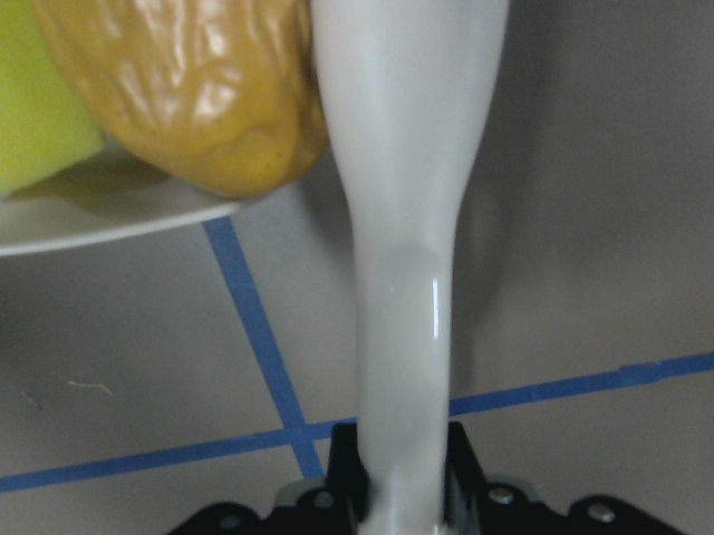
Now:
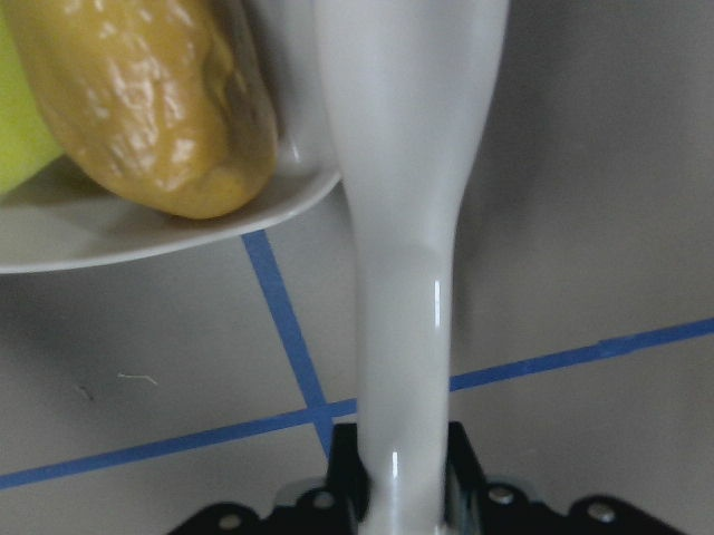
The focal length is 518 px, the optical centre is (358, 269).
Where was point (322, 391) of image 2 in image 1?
[301, 410]
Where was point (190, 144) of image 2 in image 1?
moved
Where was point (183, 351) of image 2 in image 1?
[141, 358]
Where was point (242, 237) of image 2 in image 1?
[205, 228]
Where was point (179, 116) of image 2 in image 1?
moved
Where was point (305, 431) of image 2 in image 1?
[282, 454]
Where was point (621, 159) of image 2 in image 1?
[656, 152]
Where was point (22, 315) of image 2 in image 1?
out of view
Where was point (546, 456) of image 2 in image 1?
[554, 494]
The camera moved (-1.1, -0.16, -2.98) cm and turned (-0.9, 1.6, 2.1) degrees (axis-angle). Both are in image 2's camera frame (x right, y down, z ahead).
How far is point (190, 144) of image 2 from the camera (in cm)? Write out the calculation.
Match in image 1: it moved, so can't triangulate
Estimated depth ≈ 13.3 cm
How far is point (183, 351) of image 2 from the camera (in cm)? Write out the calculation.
Match in image 1: (141, 358)
Lens distortion: small
Without the rotation = (141, 358) rotated by (0.9, -1.6, -2.1) degrees = (128, 359)
Disparity in x = 128 - 183 = -55 px
Pixels from centre = 128 - 358 = -230 px
Depth = (focal length × move right - pixels from centre × move ahead) / disparity = (518 × (-1.1) - (-230) × (-2.98)) / (-55) = (-569.8 - 685.4) / (-55) = -1255.2 / (-55) = 22.8 cm
